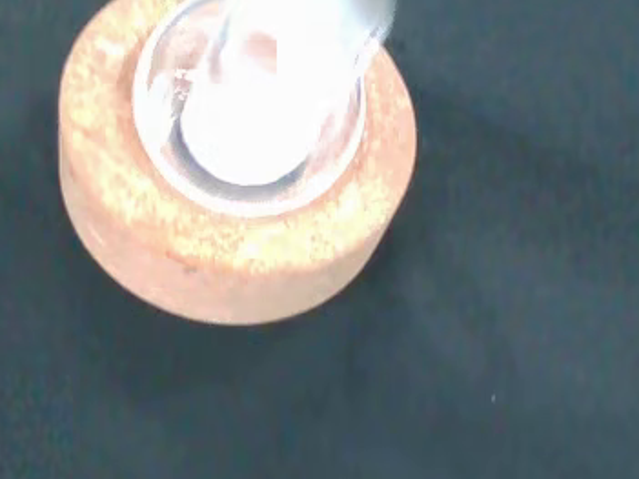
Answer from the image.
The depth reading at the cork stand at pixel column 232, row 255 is twenty-three centimetres.
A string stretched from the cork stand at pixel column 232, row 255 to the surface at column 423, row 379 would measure six centimetres.
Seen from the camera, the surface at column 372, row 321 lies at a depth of twenty-six centimetres.
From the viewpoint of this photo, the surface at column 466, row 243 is twenty-eight centimetres away.
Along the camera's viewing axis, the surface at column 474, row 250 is twenty-eight centimetres out.
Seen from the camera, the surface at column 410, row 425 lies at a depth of twenty-six centimetres.
